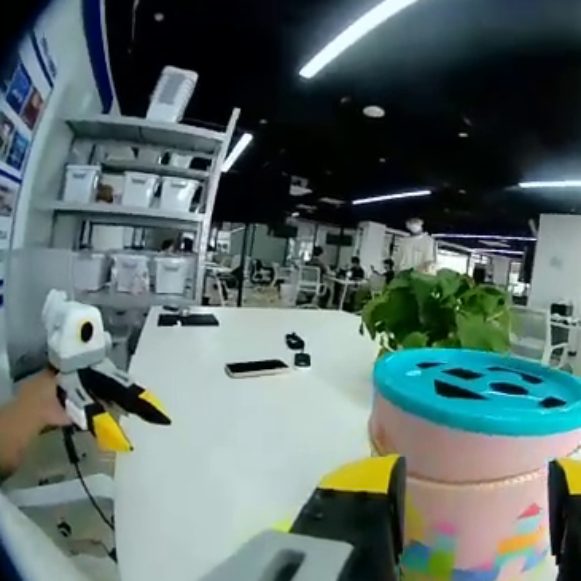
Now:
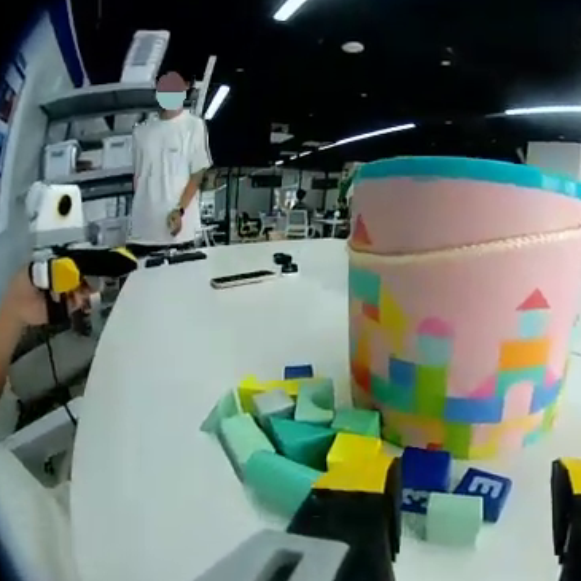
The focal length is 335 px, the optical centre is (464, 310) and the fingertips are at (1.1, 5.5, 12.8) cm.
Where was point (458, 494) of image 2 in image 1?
out of view
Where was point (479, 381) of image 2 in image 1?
[480, 561]
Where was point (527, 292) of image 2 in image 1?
[525, 506]
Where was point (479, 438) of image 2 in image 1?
out of view
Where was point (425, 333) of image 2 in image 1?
[439, 530]
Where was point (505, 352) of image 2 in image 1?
[503, 544]
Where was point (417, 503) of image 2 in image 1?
out of view
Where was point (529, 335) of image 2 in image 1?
[524, 532]
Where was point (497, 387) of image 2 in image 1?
[495, 563]
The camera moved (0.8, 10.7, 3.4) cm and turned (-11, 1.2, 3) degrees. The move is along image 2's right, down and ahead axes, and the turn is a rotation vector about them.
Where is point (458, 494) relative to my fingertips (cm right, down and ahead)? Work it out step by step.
Match in image 1: out of view, so can't triangulate
Estimated depth ≈ 17.1 cm
Right of the camera ≈ -0.3 cm
Down from the camera ≈ 10.5 cm
From the fingertips = (right, down, depth) - fingertips = (-0.3, 10.5, 17.1) - (1.1, 5.5, 12.8) = (-1.4, 5.0, 4.3) cm
If I closed now, would that point be between the fingertips? no
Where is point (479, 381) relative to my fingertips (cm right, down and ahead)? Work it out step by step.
Match in image 1: (480, 561)
Lens distortion: too large to triangulate
Estimated depth ≈ 20.9 cm
Right of the camera = (x - centre x) · depth / focal length = (479 - 464) · 20.9 / 335 = 0.9 cm
Down from the camera = (y - centre y) · depth / focal length = (381 - 310) · 20.9 / 335 = 4.4 cm
From the fingertips = (right, down, depth) - fingertips = (0.9, 4.4, 20.9) - (1.1, 5.5, 12.8) = (-0.2, -1.1, 8.1) cm
If I closed now, would that point be between the fingertips? no
